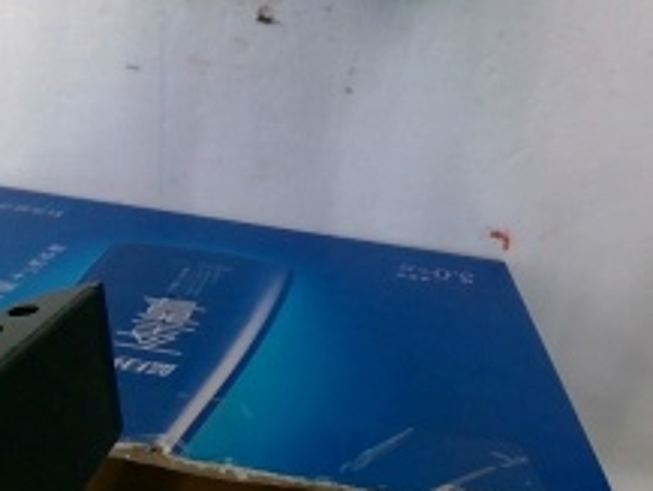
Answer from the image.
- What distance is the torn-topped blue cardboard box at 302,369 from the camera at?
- 180 mm
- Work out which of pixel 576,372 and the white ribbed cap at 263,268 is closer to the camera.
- I'd need a view that shows the white ribbed cap, and this one doesn't.
